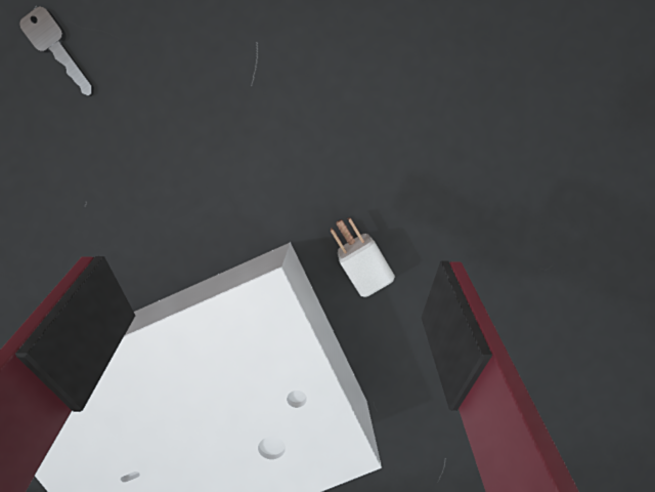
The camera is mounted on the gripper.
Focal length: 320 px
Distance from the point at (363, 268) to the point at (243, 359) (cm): 8.5 cm
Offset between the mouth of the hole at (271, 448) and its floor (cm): 0.3 cm
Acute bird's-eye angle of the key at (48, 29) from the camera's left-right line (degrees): 58°
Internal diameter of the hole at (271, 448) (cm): 1.6 cm
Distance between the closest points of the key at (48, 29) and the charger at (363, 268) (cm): 16.5 cm
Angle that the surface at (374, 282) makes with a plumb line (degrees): 89°
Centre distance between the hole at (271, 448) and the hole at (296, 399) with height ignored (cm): 3.6 cm
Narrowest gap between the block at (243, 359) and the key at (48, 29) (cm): 13.2 cm
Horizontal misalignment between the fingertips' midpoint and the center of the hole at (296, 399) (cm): 9.3 cm
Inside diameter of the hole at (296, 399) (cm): 1.1 cm
